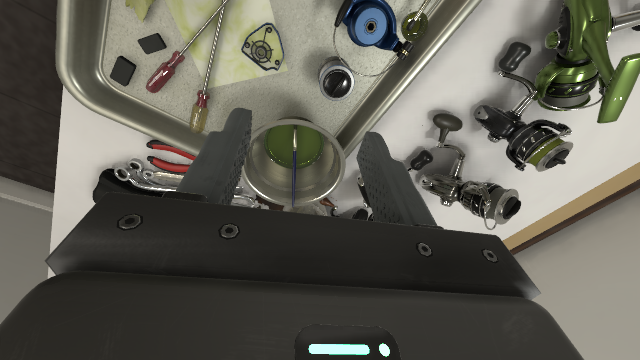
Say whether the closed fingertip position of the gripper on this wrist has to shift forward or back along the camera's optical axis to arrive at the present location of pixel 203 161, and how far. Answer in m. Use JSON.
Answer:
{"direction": "back", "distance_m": 0.055}

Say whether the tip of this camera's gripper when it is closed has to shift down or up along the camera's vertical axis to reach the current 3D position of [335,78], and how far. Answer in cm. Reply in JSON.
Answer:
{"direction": "up", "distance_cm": 7.9}

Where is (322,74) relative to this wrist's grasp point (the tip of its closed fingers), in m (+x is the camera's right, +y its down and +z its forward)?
(0.010, -0.084, 0.114)

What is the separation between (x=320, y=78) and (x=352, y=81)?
3.5cm

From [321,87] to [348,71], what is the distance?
3.3cm

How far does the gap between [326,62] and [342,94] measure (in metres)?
0.04

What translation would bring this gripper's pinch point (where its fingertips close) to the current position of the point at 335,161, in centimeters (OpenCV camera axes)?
(2.7, 0.3, 17.5)

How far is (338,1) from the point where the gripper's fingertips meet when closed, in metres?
0.19

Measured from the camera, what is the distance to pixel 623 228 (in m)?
0.46

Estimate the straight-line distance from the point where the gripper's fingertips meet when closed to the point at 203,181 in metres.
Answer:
0.08

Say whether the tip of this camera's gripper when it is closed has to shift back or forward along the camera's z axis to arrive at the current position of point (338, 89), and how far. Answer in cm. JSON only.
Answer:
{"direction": "forward", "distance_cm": 11.4}

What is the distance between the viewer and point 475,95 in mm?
330

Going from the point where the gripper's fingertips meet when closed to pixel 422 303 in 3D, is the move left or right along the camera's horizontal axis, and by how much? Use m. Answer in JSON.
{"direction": "right", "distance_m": 0.029}

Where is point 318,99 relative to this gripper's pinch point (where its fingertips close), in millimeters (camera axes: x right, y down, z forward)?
(5, -75, 169)

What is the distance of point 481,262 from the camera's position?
6.9 centimetres

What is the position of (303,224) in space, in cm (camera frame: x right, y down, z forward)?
(-0.4, 1.2, 6.5)

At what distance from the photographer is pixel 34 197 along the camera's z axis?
1.27m

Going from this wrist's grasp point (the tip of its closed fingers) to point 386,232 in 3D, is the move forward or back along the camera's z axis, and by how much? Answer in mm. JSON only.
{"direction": "back", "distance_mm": 81}

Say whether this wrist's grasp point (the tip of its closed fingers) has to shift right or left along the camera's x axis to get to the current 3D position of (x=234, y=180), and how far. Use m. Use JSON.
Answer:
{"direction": "left", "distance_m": 0.029}

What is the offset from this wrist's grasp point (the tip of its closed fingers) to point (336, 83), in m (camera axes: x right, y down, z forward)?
(0.024, -0.074, 0.113)
